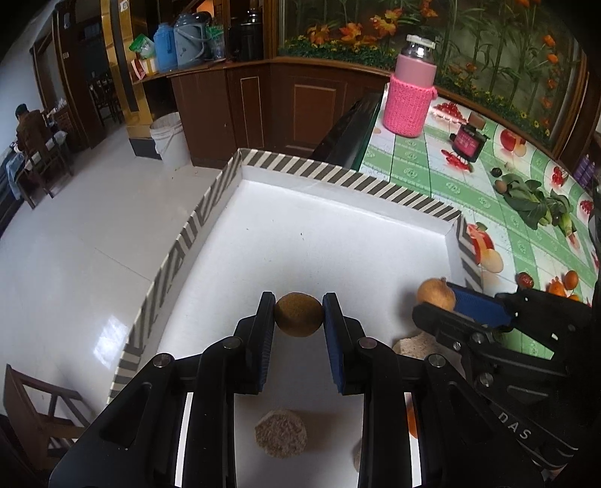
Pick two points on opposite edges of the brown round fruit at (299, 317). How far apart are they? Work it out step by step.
Physical span ≈ 2.3 cm
Opposite edges: (299, 292), (299, 337)
Span in the image = 337 − 292 = 45 px
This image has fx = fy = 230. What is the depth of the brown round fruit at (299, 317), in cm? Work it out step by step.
Distance = focal length × physical span ÷ span in the image = 230 × 2.3 ÷ 45 = 11.8 cm
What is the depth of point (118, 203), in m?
1.302
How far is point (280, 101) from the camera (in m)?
1.144
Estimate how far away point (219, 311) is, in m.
0.147
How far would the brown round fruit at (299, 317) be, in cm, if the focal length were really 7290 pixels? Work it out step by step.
Distance = focal length × physical span ÷ span in the image = 7290 × 2.3 ÷ 45 = 372.6 cm
